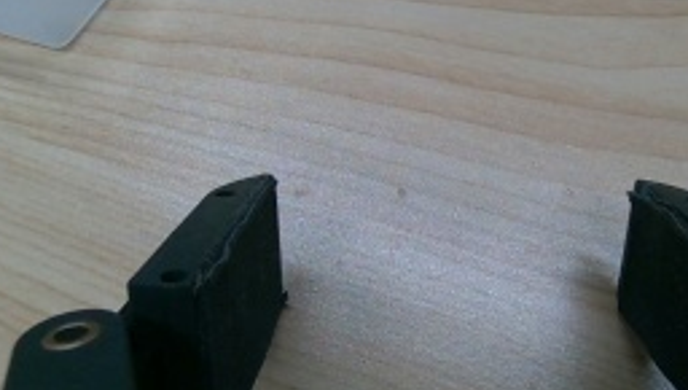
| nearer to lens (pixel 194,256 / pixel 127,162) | pixel 194,256 |
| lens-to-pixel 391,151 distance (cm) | 12 |
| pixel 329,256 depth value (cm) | 11 |
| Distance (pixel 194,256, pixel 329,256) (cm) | 4 |
